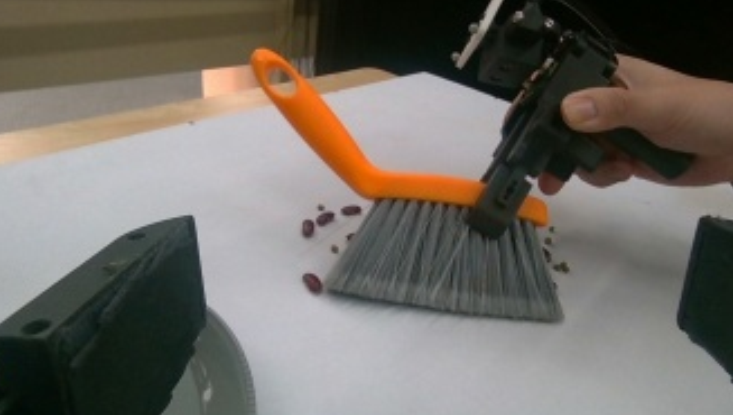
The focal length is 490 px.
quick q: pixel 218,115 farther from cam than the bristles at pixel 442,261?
Yes

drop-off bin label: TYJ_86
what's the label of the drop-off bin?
TYJ_86

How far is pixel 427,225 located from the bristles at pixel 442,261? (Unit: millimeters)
About 24 millimeters

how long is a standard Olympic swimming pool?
50 metres

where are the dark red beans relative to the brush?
They're on the white surface next to the brush's bristles, on the left side.

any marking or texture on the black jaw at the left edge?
It has a round hole in its top face and a rough, ridged side.

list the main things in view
brush, beans, hand, black gripper, table, grey round item

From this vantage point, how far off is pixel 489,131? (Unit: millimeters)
About 566 millimeters

